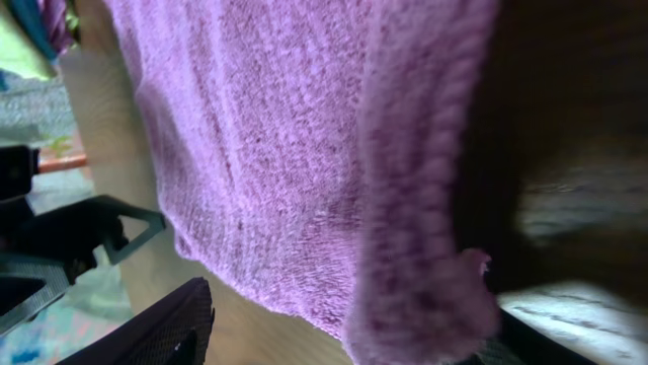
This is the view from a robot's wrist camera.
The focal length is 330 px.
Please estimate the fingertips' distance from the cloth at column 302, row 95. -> 69 mm
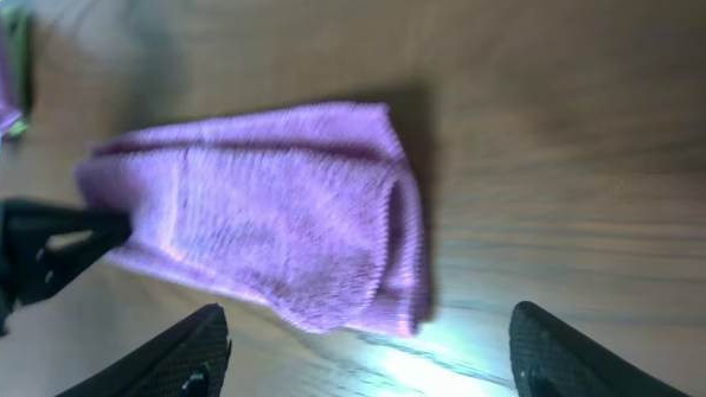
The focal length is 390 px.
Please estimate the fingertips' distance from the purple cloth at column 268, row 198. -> 154 mm
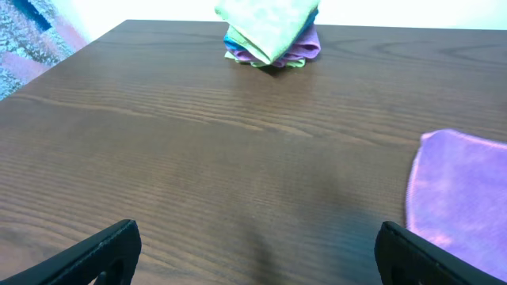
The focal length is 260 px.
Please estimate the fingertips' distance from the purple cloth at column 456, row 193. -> 252 mm
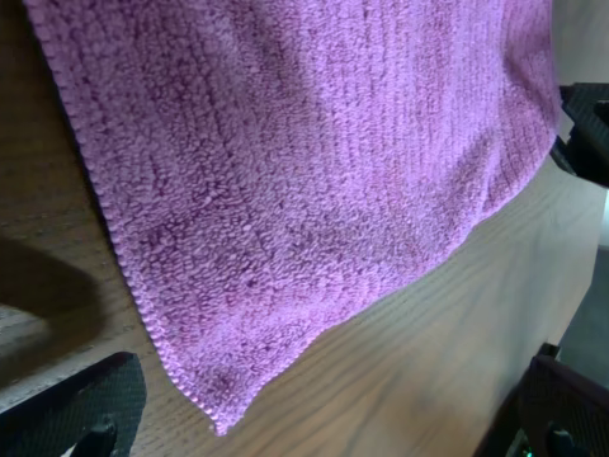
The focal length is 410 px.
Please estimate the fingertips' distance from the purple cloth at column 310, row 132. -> 82 mm
